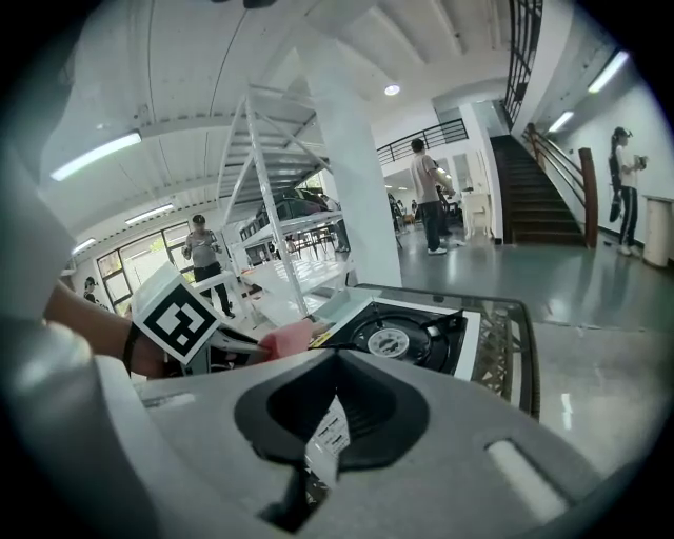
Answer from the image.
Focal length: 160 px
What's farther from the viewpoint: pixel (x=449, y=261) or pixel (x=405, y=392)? pixel (x=449, y=261)
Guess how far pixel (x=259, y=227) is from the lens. roughly 131 cm
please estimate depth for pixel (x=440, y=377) roughly 6 cm
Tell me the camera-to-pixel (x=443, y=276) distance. roughly 149 cm
